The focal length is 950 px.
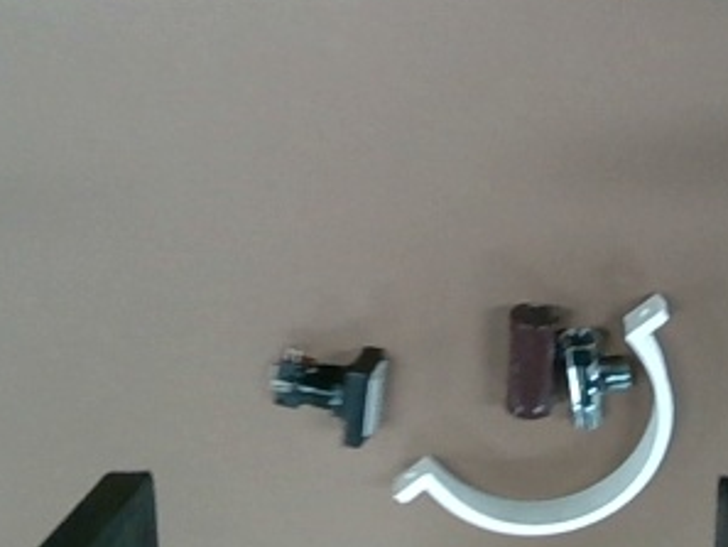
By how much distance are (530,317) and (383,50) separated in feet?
0.564

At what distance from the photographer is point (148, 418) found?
24.36 inches

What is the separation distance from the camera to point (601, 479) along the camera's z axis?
0.591 meters

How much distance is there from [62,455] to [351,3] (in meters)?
0.339

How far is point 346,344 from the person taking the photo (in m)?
0.581

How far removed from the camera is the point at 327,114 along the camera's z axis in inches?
20.77

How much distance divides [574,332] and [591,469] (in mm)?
98

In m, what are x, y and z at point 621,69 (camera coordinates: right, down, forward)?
(0.139, -0.110, 0.494)

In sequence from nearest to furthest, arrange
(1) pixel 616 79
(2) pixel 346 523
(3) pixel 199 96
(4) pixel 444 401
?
(1) pixel 616 79 → (3) pixel 199 96 → (4) pixel 444 401 → (2) pixel 346 523

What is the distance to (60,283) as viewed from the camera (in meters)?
0.591

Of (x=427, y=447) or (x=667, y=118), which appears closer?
(x=667, y=118)

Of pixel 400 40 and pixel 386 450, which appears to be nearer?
pixel 400 40

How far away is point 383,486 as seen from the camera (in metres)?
0.615

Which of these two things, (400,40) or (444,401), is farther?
(444,401)

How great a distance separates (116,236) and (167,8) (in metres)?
0.138

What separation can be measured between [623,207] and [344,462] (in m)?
0.236

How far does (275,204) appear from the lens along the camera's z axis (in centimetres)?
55.3

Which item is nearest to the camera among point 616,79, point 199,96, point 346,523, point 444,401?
point 616,79

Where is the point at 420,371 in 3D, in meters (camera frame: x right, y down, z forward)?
(0.035, 0.058, 0.581)

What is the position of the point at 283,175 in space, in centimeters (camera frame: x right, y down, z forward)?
(-4.4, -5.6, 54.5)

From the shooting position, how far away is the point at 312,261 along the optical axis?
563mm

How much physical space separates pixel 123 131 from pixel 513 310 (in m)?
0.242

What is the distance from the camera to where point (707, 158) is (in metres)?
0.505
